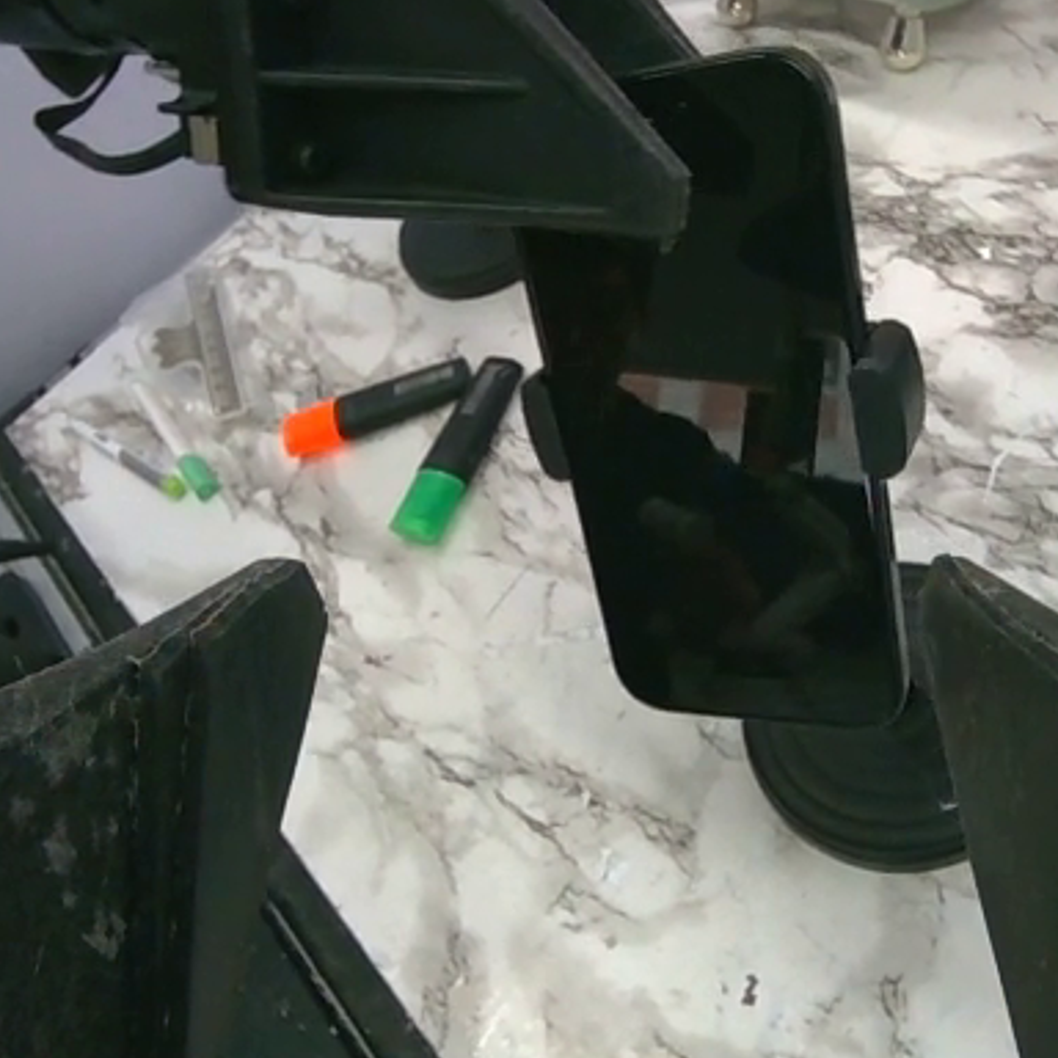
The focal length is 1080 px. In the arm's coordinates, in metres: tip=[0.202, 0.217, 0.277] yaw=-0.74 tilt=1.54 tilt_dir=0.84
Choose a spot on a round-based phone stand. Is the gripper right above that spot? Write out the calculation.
Round-based phone stand: pixel (863, 794)
Where the gripper would land: (904, 987)
Error right in the image: about -0.004 m
Error up in the image: about 0.059 m
Image right, in the arm's axes = (cos(yaw), sin(yaw)) = (cos(-0.74), sin(-0.74)) = (0.738, -0.674)
Image up, in the arm's axes = (-sin(yaw), cos(yaw)) = (0.674, 0.738)
Move = error right * image right + error up * image up = -0.004 * (0.738, -0.674) + 0.059 * (0.674, 0.738) = (0.037, 0.046) m
Target = tip + move = (0.202, 0.217) + (0.037, 0.046) = (0.239, 0.263) m
Length of the move = sqrt(0.037^2 + 0.046^2) = 0.059 m
Lined up (within 0.02 m)? 0.059 >= 0.02, so no
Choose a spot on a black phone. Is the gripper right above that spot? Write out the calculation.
Black phone: pixel (737, 524)
Where the gripper would land: (904, 987)
Error right in the image: about 0.002 m
Error up in the image: about 0.053 m
Image right, in the arm's axes = (cos(yaw), sin(yaw)) = (cos(-0.74), sin(-0.74)) = (0.738, -0.674)
Image up, in the arm's axes = (-sin(yaw), cos(yaw)) = (0.674, 0.738)
Move = error right * image right + error up * image up = 0.002 * (0.738, -0.674) + 0.053 * (0.674, 0.738) = (0.037, 0.038) m
Target = tip + move = (0.202, 0.217) + (0.037, 0.038) = (0.239, 0.255) m
Length of the move = sqrt(0.037^2 + 0.038^2) = 0.053 m
Lined up (within 0.02 m)? 0.053 >= 0.02, so no
